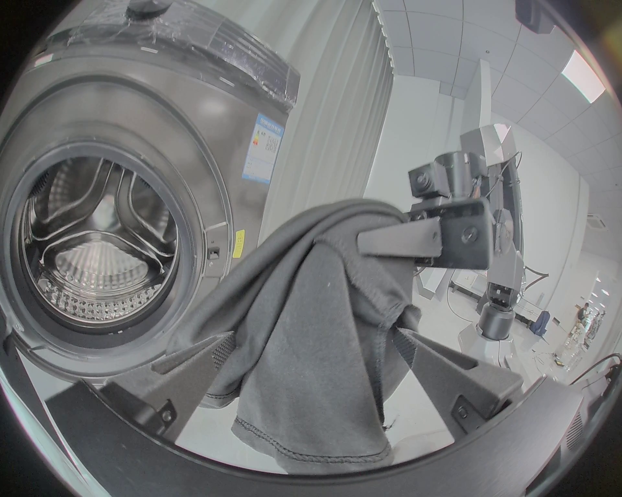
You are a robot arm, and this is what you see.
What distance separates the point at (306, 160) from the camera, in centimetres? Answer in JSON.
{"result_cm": 101.0}

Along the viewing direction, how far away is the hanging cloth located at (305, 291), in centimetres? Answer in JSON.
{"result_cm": 7.9}

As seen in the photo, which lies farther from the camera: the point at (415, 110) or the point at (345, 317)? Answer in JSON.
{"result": "point at (415, 110)"}

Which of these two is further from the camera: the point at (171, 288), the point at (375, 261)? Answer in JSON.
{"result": "point at (171, 288)"}

